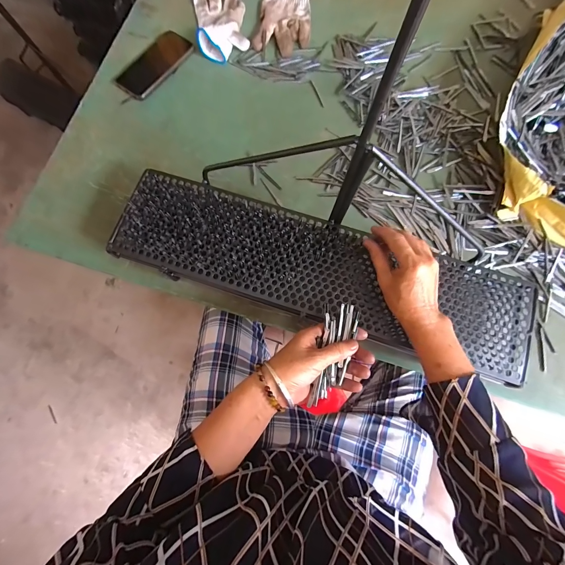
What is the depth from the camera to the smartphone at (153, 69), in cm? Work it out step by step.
Edge pixels: (126, 93), (184, 37)
Physical size across the view: about 16.1 cm
Apparent size = sqrt((184 - 126)^2 + (93 - 37)^2) = 81 px
Focal length: about 280 px
Distance = focal length * physical size / apparent size = 280 * 16.1 / 81 = 55.7 cm
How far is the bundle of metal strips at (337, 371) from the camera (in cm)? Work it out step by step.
Edge pixels: (342, 303), (316, 407)
Physical size across the view: about 13.5 cm
Apparent size = sqrt((342 - 316)^2 + (407 - 303)^2) = 107 px
Distance = focal length * physical size / apparent size = 280 * 13.5 / 107 = 35.3 cm
